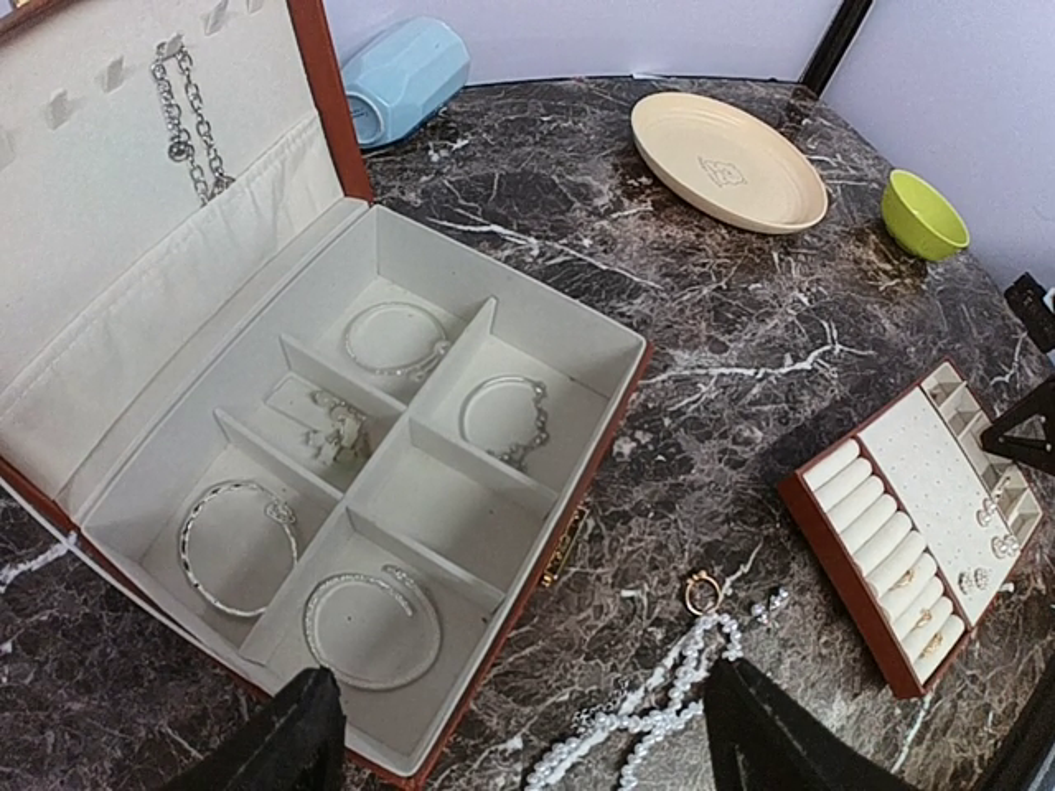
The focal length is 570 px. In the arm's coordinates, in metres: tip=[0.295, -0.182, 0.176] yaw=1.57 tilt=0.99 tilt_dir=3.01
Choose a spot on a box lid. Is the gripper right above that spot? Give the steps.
Box lid: pixel (119, 264)
Going straight down, the gripper lands at: (470, 705)
Gap right in the image ≈ -0.157 m
Gap up in the image ≈ 0.144 m
Image right, in the arm's axes = (cos(yaw), sin(yaw)) = (cos(1.57), sin(1.57)) = (0.001, 1.000)
Image up, in the arm's axes = (-sin(yaw), cos(yaw)) = (-1.000, 0.001)
Move = gap right × image right + gap up × image up = -0.157 × (0.001, 1.000) + 0.144 × (-1.000, 0.001) = (-0.144, -0.157) m
Target = tip + move = (0.295, -0.182) + (-0.144, -0.157) = (0.151, -0.339) m
Length of the move = √((-0.144)² + (-0.157)²) = 0.213 m
Lined up (within 0.02 m)? 0.213 ≥ 0.02, so no
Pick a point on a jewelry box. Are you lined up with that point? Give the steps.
Jewelry box: pixel (302, 419)
Going straight down, the gripper lands at: (470, 705)
Gap right in the image ≈ -0.087 m
Gap up in the image ≈ 0.136 m
Image right, in the arm's axes = (cos(yaw), sin(yaw)) = (cos(1.57), sin(1.57)) = (0.001, 1.000)
Image up, in the arm's axes = (-sin(yaw), cos(yaw)) = (-1.000, 0.001)
Move = gap right × image right + gap up × image up = -0.087 × (0.001, 1.000) + 0.136 × (-1.000, 0.001) = (-0.136, -0.087) m
Target = tip + move = (0.295, -0.182) + (-0.136, -0.087) = (0.159, -0.269) m
Length of the move = √((-0.136)² + (-0.087)²) = 0.161 m
Lined up (within 0.02 m)? 0.161 ≥ 0.02, so no
